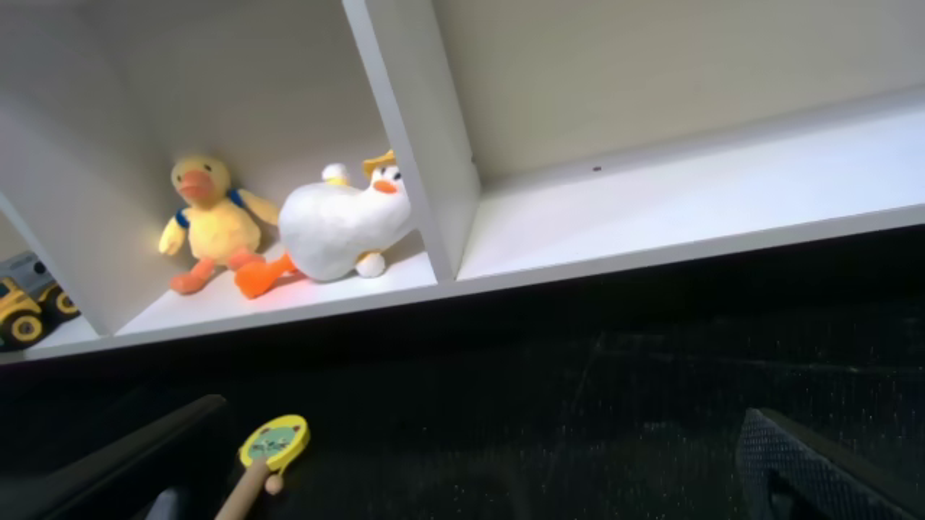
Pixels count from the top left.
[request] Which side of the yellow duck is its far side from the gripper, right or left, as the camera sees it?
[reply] left
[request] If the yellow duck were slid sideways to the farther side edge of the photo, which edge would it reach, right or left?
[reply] right
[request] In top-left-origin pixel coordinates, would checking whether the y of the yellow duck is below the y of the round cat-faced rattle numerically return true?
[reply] yes
